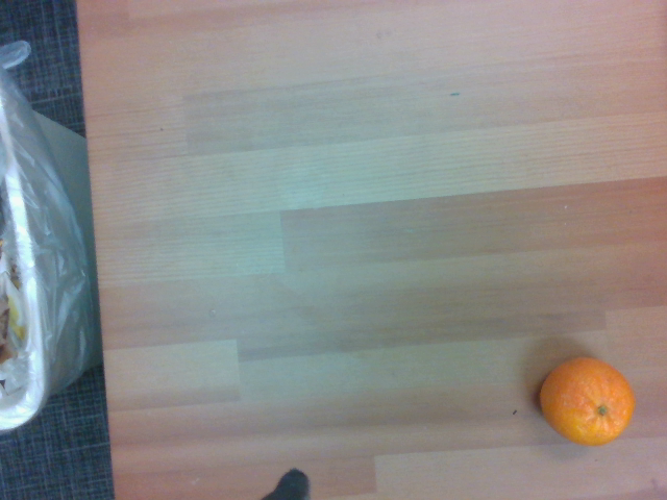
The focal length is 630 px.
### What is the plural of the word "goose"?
Geese

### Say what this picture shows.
An orange citrus fruit sits on a wood-patterned surface, with a lined bin off to the left.

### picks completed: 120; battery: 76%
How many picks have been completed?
120 picks

### How much distance separates the camera from the tangerine at (587, 400)? (in meters)
About 0.385 m.

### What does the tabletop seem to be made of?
It seems to be made of wood, or a wood-look laminate.

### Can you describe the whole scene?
The view looks down on a mostly empty surface with a striped wood pattern, with a small orange citrus fruit near the lower right corner. On the left is a bin with a clear plastic liner and some rubbish inside, standing on a dark bluish-grey floor. A dark rounded tip pokes into view at the bottom edge.

